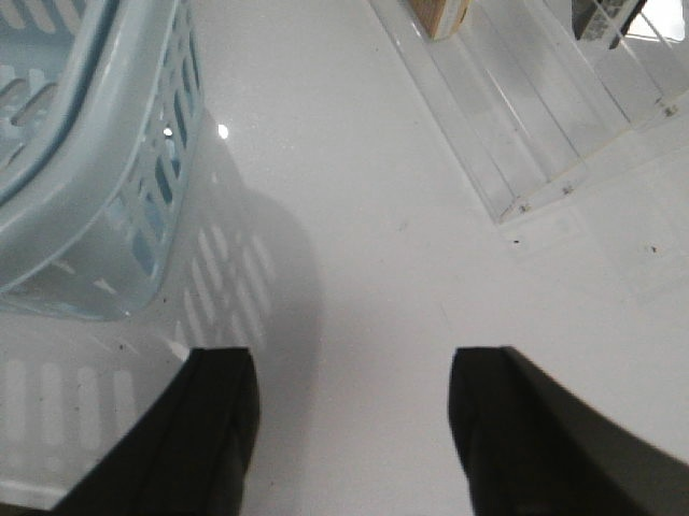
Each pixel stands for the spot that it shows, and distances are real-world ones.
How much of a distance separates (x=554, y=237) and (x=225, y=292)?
20.9cm

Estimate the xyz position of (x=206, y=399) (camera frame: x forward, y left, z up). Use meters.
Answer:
(0.096, 0.024, -0.028)

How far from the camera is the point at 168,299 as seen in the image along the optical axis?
311 mm

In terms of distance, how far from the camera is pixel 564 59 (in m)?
0.387

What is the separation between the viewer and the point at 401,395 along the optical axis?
30.2cm

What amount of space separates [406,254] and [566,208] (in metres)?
0.112

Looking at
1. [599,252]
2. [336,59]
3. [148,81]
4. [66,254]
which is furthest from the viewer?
[336,59]

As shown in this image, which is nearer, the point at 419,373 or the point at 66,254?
the point at 66,254

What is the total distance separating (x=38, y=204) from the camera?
0.127 m

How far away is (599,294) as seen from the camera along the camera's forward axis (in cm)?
32.9

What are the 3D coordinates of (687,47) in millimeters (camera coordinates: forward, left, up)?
(401, -260, 149)

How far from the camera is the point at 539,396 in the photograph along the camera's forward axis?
0.092 meters

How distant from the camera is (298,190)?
1.112 ft

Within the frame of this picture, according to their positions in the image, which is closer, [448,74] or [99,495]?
[99,495]

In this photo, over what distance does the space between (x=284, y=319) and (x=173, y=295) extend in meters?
0.066

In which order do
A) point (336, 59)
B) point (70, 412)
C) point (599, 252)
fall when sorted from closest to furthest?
point (70, 412)
point (599, 252)
point (336, 59)

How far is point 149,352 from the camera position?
11.83 inches

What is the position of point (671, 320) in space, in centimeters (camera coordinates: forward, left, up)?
(32.6, -20.1, -4.6)

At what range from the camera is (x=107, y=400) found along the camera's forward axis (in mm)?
291

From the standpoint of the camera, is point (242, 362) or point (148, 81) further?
point (148, 81)

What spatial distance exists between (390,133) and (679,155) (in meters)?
0.200

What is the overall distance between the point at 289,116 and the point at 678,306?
274mm

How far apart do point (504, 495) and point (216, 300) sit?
0.830 feet
